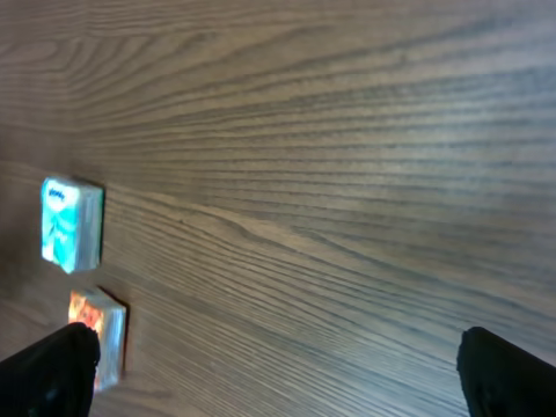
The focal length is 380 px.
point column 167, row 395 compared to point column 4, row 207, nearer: point column 167, row 395
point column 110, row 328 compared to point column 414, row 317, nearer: point column 414, row 317
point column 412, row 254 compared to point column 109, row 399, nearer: point column 412, row 254
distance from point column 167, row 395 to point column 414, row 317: 22 centimeters
